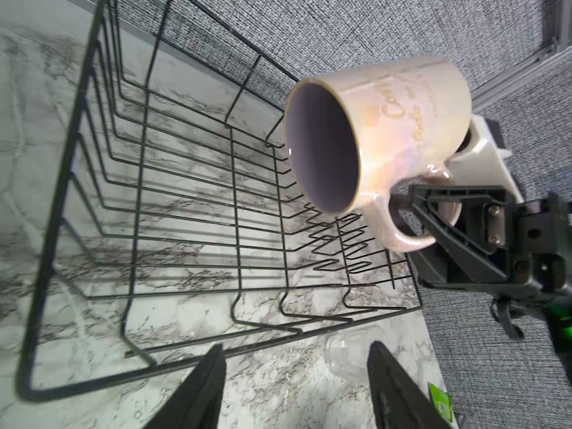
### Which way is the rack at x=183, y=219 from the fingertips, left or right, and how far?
left: 128 mm

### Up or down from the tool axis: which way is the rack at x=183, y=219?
down

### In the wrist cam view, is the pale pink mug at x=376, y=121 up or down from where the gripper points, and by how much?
up: 74 mm

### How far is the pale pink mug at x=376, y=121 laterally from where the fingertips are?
right: 45 mm

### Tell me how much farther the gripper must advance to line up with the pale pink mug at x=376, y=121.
75 mm

